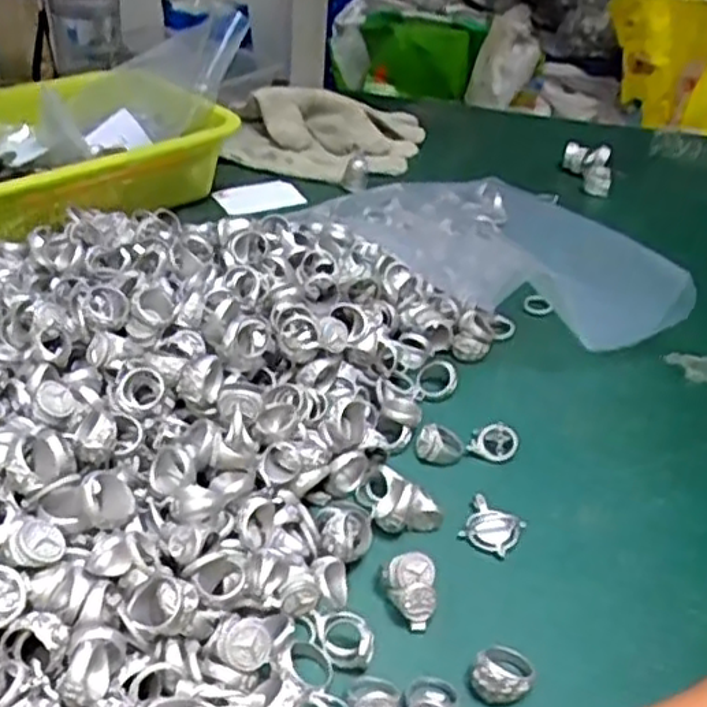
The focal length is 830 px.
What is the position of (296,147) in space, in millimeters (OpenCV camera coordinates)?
(-59, -211, 853)

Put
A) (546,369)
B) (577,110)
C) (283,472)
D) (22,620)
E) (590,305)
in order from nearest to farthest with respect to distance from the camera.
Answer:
1. (22,620)
2. (283,472)
3. (546,369)
4. (590,305)
5. (577,110)

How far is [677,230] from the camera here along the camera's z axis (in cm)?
83.5

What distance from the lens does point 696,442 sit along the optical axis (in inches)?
19.79

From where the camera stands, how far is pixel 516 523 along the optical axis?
0.428 metres

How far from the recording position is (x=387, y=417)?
0.480m

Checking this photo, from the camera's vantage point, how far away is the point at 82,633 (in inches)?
12.32

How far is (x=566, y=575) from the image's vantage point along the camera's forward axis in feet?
1.352

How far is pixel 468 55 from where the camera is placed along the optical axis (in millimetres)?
1918

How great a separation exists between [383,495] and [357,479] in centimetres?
1.7

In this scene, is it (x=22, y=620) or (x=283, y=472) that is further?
(x=283, y=472)

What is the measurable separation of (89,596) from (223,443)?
0.099 metres

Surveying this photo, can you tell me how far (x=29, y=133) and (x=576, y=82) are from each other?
1639 mm

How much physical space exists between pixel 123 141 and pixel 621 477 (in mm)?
502

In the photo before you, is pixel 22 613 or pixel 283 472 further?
pixel 283 472

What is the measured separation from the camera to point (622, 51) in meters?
1.918

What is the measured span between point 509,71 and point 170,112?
1332mm

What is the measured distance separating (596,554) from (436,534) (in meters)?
0.081

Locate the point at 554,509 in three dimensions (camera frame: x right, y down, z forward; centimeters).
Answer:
(10.7, 8.4, 44.8)

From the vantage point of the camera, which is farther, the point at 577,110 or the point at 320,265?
the point at 577,110

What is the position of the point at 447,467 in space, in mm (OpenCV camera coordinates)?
(53, 64, 466)

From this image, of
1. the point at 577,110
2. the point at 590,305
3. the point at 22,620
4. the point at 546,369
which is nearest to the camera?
the point at 22,620

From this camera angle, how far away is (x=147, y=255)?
0.514m
